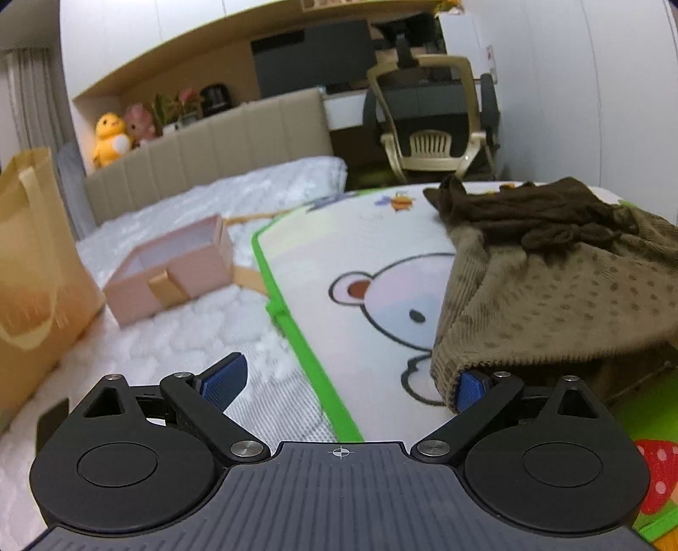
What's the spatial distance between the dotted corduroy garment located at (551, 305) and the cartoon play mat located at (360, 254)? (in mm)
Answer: 240 mm.
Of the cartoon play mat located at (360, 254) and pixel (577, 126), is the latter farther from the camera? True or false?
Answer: True.
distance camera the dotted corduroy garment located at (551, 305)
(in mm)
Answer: 219 mm.
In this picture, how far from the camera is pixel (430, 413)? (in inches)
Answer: 7.3 in.
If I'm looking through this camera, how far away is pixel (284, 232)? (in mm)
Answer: 522 mm.
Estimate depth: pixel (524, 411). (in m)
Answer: 0.083 m.
